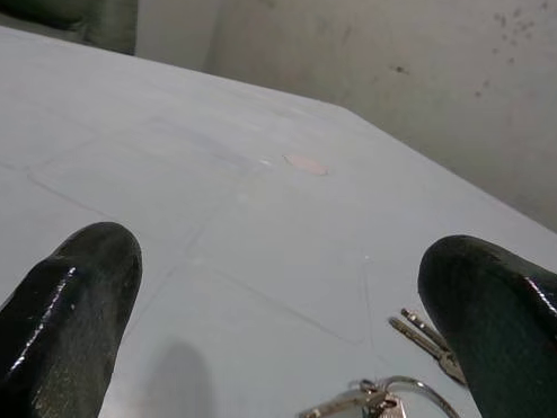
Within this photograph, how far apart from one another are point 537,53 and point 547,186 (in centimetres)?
25.0

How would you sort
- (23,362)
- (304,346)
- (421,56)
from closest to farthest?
(23,362) < (304,346) < (421,56)

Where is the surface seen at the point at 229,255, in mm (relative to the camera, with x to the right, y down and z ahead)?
(-29, 27, 273)

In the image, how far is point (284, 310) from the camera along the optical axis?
24.2 cm

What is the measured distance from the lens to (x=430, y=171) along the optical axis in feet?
2.629

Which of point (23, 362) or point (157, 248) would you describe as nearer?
point (23, 362)

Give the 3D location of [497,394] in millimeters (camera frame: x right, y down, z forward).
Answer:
(37, 31, 79)

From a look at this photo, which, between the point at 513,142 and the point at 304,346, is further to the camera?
the point at 513,142

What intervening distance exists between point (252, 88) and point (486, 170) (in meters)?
0.486

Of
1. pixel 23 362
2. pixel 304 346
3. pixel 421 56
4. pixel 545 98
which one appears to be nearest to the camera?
pixel 23 362

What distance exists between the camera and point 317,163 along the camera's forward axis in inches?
21.17

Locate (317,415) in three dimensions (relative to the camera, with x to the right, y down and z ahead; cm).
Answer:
(1.5, 8.2, 18.2)

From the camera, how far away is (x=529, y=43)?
886 millimetres

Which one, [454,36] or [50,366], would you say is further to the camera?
[454,36]

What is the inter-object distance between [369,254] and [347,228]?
40 millimetres

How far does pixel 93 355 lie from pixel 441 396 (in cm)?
19.7

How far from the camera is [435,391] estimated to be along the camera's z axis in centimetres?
22.5

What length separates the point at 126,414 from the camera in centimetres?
15.1

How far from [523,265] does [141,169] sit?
11.84 inches

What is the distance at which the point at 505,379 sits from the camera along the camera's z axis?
0.251 ft

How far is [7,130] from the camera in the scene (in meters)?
0.319

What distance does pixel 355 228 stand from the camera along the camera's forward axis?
0.393 metres

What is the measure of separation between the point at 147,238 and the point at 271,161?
0.800 ft
